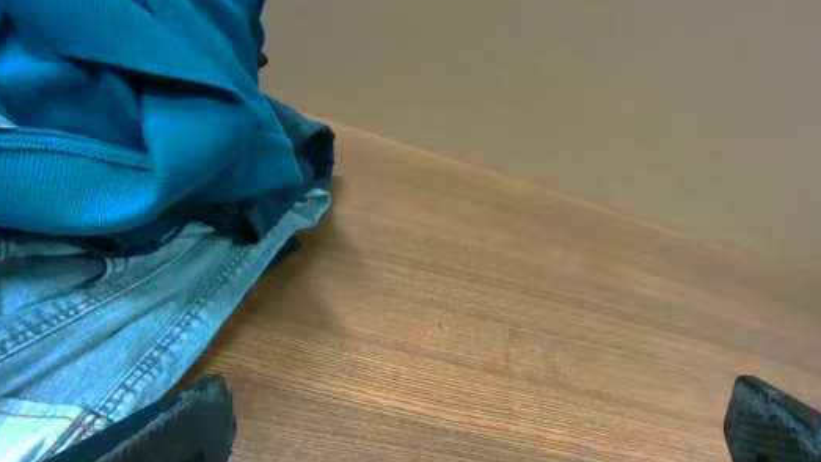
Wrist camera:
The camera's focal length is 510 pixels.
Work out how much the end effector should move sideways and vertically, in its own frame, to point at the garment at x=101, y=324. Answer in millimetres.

left: 184 millimetres, down: 80 millimetres

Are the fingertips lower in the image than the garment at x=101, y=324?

yes

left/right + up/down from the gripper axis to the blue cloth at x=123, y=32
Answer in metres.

left: 0.143 metres, up: 0.051 metres

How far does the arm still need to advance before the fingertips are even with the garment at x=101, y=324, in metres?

0.125 metres

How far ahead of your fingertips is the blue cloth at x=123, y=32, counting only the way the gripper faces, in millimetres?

142 millimetres

